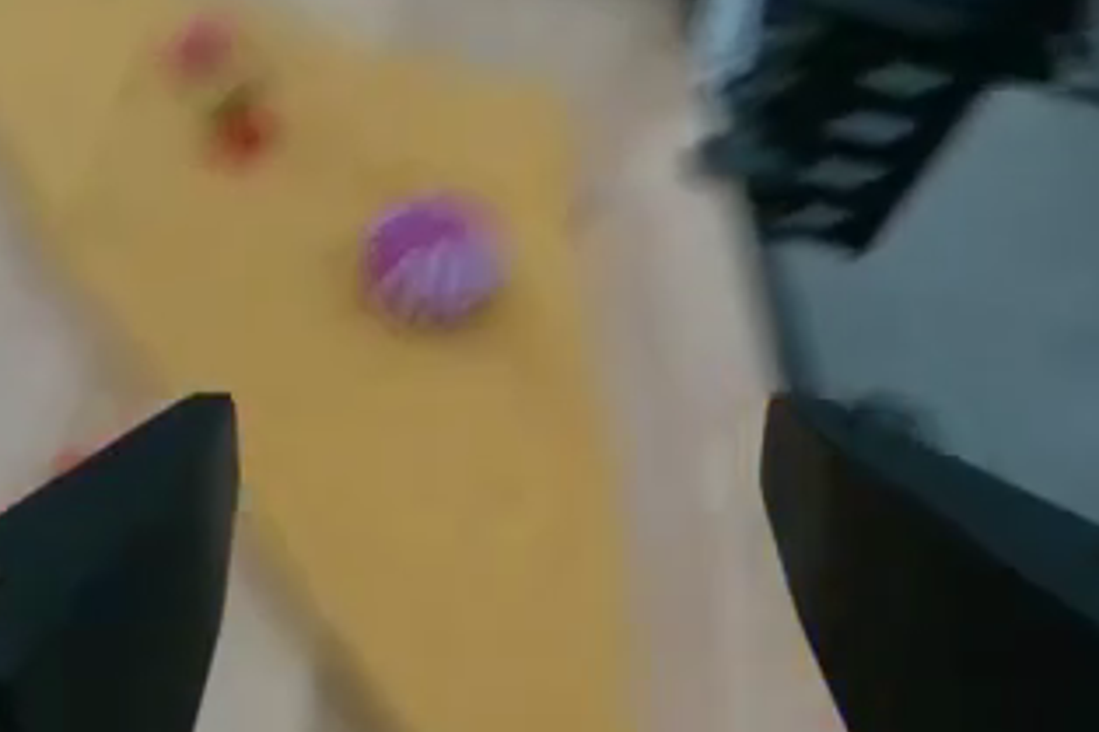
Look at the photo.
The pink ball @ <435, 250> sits 44 centimeters from the camera.
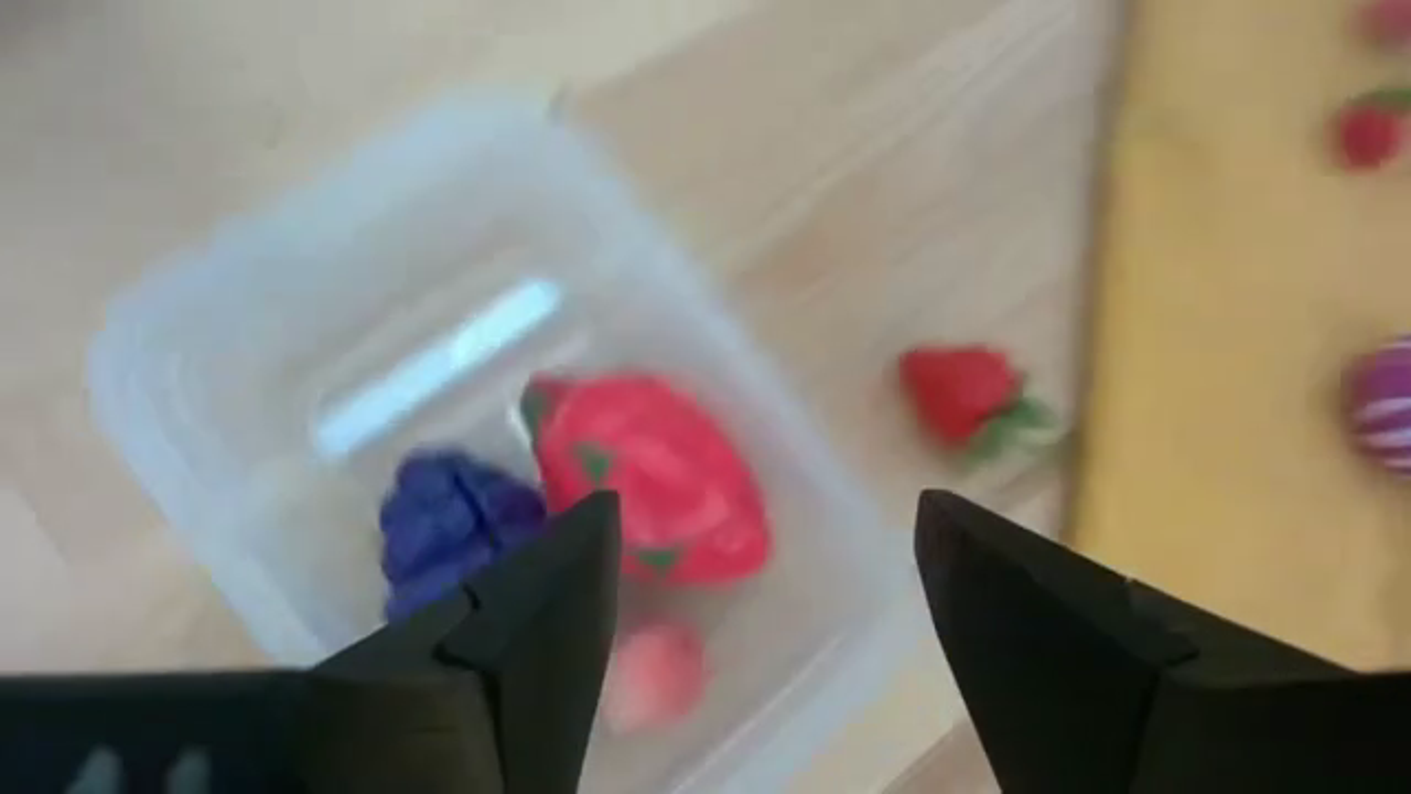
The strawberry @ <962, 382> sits 22 centimeters from the camera.
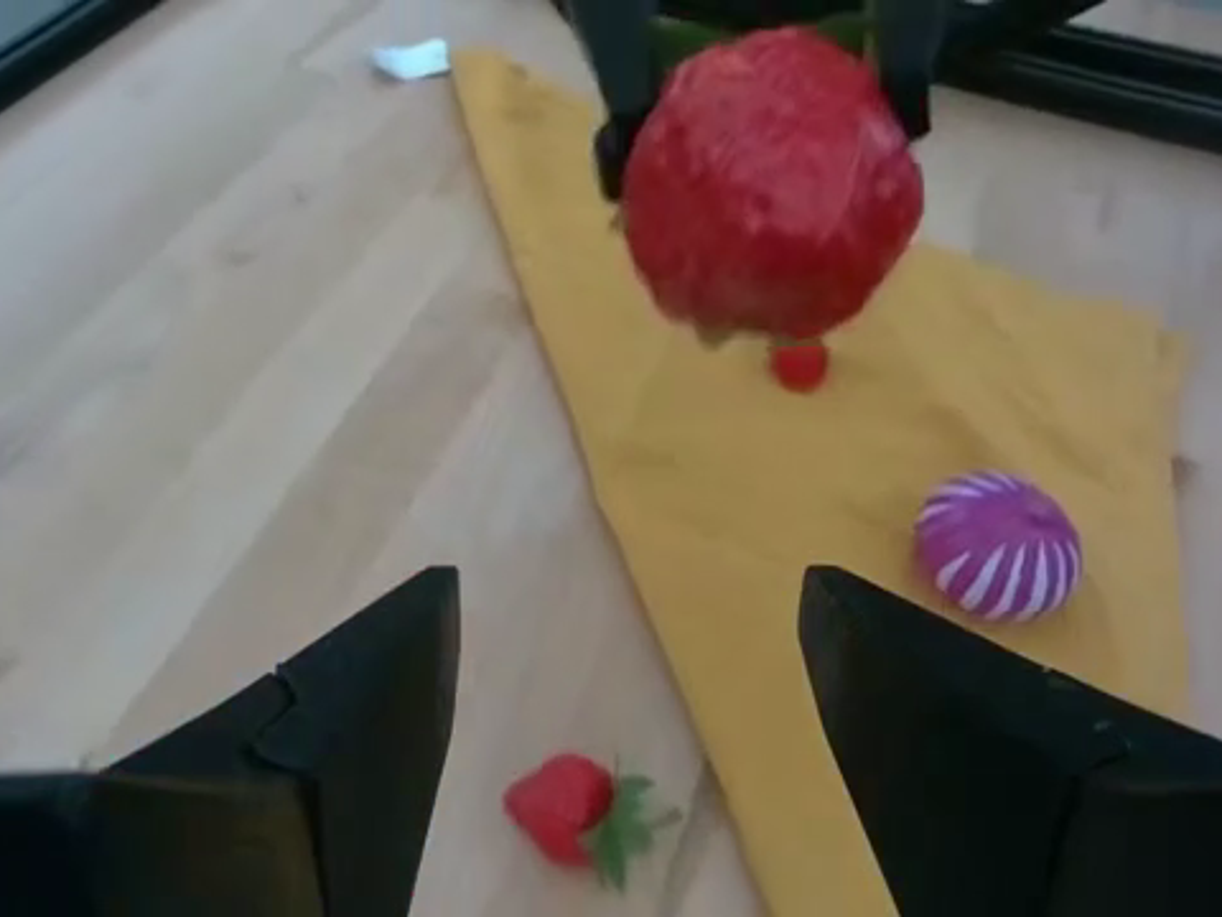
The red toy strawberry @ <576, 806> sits 24 centimeters from the camera.
